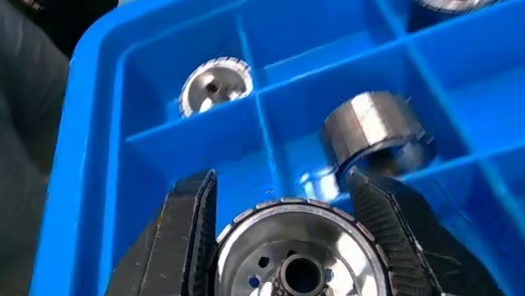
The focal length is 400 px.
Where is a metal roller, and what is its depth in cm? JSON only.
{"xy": [374, 133], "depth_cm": 12.3}
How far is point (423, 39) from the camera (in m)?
0.133
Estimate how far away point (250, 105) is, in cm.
14.5
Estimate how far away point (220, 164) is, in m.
0.161
